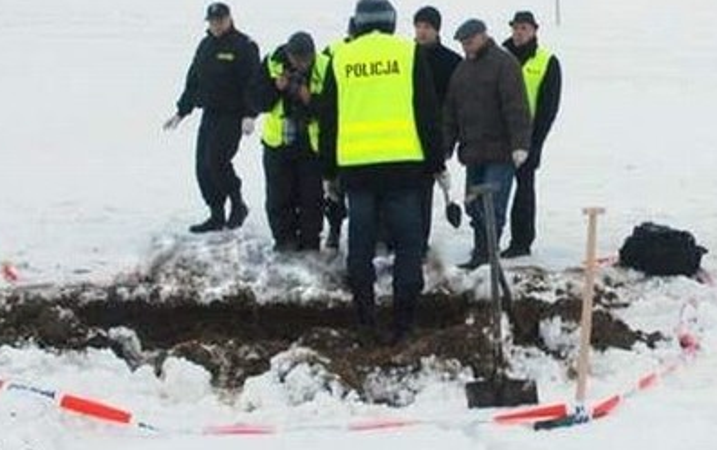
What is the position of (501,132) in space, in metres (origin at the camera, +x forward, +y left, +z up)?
(8.87, -0.94, 0.61)

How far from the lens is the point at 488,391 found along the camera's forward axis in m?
6.02

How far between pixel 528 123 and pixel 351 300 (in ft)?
5.85

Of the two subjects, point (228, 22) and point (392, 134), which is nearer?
point (392, 134)

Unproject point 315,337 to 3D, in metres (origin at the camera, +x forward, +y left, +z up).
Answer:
(6.93, 0.22, -0.58)

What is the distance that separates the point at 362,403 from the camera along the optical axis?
607cm

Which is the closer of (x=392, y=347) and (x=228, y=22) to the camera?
(x=392, y=347)

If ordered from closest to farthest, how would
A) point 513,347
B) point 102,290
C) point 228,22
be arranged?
point 513,347 < point 102,290 < point 228,22

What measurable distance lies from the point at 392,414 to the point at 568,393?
902mm

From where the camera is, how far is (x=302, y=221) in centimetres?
895

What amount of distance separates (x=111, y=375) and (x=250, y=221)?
4412 millimetres

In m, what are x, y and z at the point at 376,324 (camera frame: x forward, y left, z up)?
(7.29, -0.10, -0.54)

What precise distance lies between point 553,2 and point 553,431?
34.5 m

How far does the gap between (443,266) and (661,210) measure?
375cm

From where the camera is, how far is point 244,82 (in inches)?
385

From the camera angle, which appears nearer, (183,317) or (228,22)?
(183,317)

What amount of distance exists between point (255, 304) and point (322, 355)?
149 centimetres

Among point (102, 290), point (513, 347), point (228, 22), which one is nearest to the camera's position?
point (513, 347)

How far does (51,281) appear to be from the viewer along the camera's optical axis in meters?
8.65

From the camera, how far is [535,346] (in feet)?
22.6

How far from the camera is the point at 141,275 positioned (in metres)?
8.38

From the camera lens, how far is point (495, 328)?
6.38 m

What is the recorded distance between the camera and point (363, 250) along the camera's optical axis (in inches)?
284
